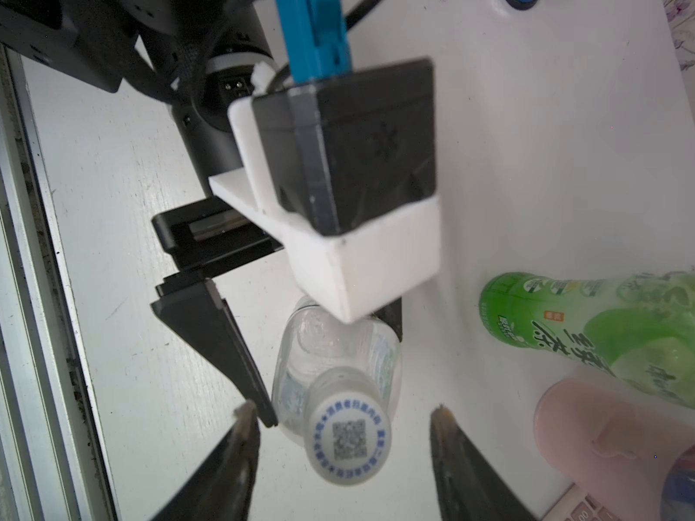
> Who's farther from the camera here, the green bottle at (624, 334) or the white cap at (346, 438)?
the green bottle
> Is it the case that pixel (588, 332) is closer to the camera than the aluminium rail at (11, 315)?
yes
> distance camera pixel (459, 500)
76 mm
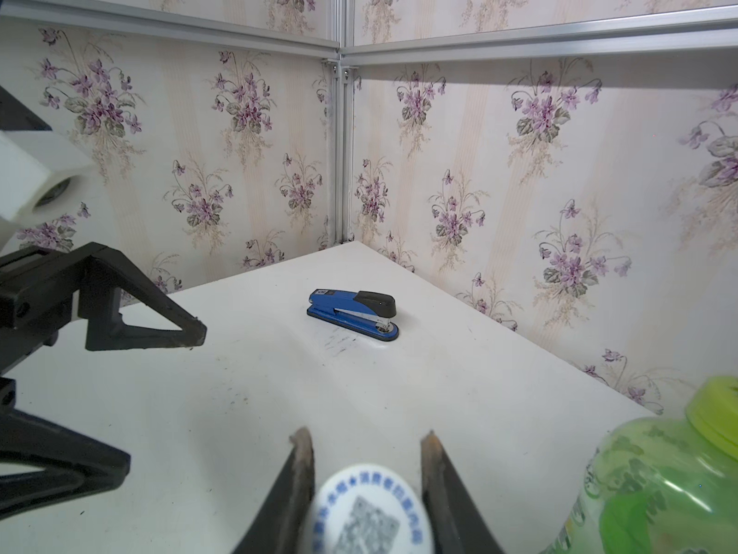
> Who's farther from the camera here, the white cap at (368, 511) or pixel (107, 272)?
pixel (107, 272)
> Is it the case that pixel (172, 42) is closer to the camera than pixel (636, 535)?
no
> distance camera pixel (484, 419)
372 mm
